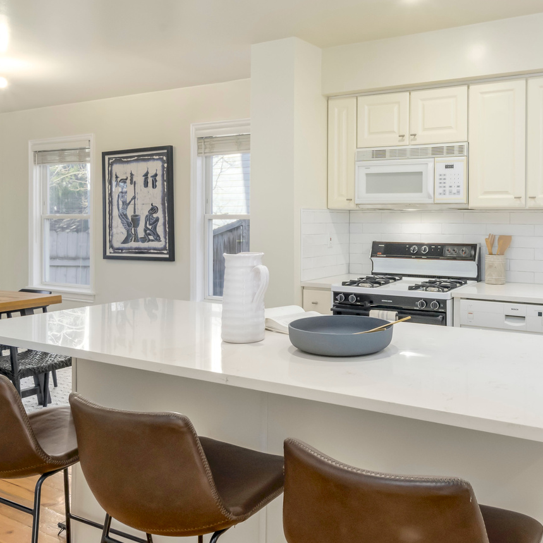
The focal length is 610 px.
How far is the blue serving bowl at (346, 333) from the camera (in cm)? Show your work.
Opposite edges: (288, 335), (392, 335)
Real size: about 29.8 cm
Size in the image = 392 - 288 = 104 px
Depth = focal length * real size / size in the image = 610 * 29.8 / 104 = 174.8 cm
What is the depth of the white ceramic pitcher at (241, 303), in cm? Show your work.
Opposite edges: (246, 252), (243, 343)
Real size: about 29.4 cm
Size in the image = sqrt((246 - 243)^2 + (343 - 252)^2) = 91 px
Depth = focal length * real size / size in the image = 610 * 29.4 / 91 = 197.1 cm
